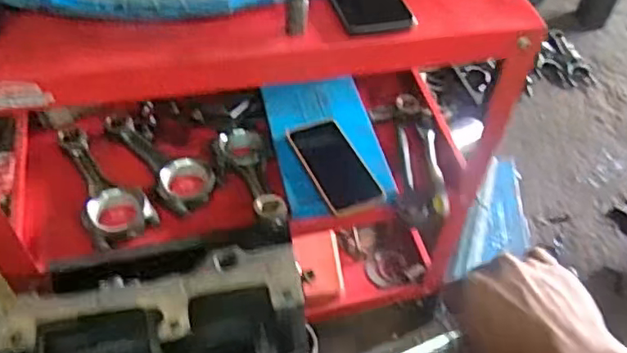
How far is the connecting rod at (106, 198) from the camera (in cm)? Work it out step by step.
Edge pixels: (69, 128), (132, 239)
Actual size ~ 17.9 cm
Apparent size = sqrt((132 - 69)**2 + (239 - 128)**2) = 128 px
Focal length ~ 590 px
Distance = focal length * actual size / apparent size = 590 * 17.9 / 128 = 82.5 cm
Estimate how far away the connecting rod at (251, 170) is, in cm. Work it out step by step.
Edge pixels: (237, 127), (274, 225)
Actual size ~ 15.0 cm
Apparent size = sqrt((274 - 237)**2 + (225 - 127)**2) = 105 px
Distance = focal length * actual size / apparent size = 590 * 15.0 / 105 = 84.3 cm
